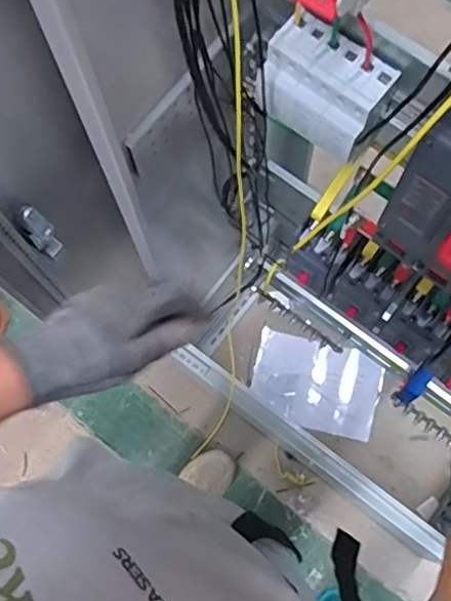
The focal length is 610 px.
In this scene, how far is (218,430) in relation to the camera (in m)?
1.340

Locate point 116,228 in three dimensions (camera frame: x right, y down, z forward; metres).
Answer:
(-0.142, -0.092, 0.815)

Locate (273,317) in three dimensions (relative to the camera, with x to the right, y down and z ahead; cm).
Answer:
(11.6, 4.4, 145.6)

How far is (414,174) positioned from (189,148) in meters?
0.362

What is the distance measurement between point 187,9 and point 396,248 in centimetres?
27.6

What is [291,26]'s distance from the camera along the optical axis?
553mm

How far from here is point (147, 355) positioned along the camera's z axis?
43.4 centimetres

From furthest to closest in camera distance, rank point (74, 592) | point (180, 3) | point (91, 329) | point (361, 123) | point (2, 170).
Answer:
point (2, 170) → point (361, 123) → point (180, 3) → point (91, 329) → point (74, 592)

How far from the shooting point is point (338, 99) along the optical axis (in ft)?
1.813

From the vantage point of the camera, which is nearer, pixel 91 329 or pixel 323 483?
pixel 91 329

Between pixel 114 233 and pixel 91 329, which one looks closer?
pixel 91 329

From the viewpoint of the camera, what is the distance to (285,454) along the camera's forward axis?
1.334 meters

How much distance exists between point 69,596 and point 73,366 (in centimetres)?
20.9

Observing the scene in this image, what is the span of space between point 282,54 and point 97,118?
0.563ft

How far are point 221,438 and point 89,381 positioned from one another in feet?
3.205

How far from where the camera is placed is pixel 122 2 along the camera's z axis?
1.720 feet

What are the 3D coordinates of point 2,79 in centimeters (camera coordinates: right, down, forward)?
(-19.1, -18.8, 55.3)

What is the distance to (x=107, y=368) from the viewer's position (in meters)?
0.410

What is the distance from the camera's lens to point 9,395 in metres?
0.391

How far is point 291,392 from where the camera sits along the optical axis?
1.395 m

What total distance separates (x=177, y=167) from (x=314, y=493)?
0.843m

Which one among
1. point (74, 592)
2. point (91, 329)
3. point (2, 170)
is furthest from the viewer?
point (2, 170)

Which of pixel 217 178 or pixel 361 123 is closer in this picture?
pixel 361 123
